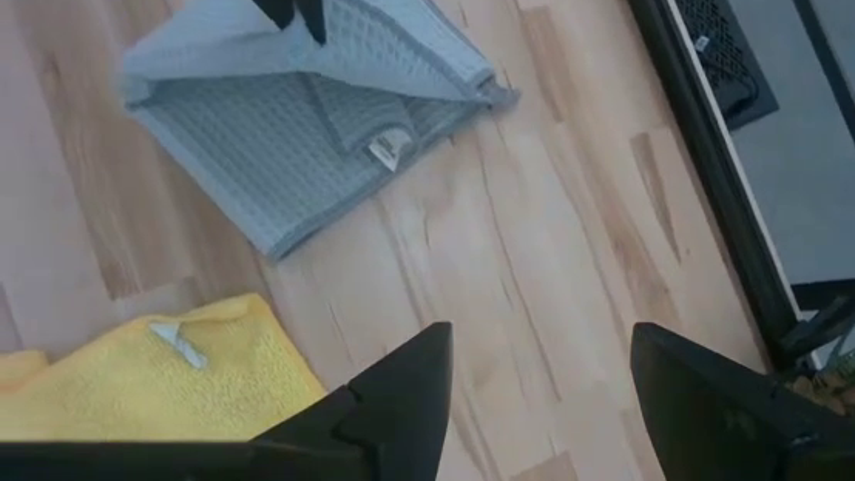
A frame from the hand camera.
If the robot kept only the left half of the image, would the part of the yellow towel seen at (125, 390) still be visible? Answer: Yes.
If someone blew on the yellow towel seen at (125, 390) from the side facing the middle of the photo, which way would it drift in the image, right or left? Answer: Left.
